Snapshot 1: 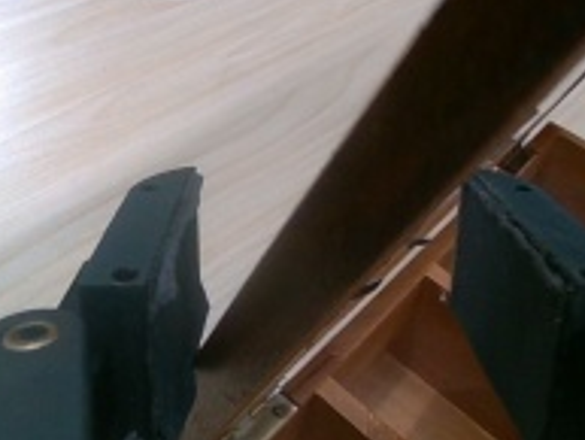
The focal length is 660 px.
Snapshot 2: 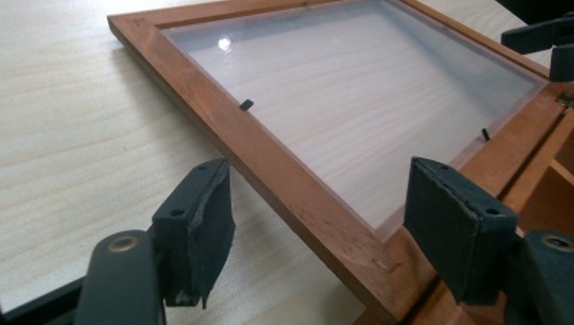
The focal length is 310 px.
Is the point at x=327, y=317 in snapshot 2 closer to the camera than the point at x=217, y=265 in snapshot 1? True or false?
True
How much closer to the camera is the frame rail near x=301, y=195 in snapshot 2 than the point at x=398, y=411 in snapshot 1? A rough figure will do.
6 inches
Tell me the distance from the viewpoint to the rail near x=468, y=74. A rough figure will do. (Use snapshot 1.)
2 inches
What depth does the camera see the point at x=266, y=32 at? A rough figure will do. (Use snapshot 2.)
9 inches
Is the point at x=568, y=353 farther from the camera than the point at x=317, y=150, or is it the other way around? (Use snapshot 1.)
The point at x=317, y=150
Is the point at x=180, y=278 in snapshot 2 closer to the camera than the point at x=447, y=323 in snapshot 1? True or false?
True
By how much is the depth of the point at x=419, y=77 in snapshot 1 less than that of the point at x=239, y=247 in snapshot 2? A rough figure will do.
3 inches
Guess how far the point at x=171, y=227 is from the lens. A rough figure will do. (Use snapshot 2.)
3 inches
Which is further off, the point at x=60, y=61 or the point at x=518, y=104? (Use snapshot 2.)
The point at x=518, y=104
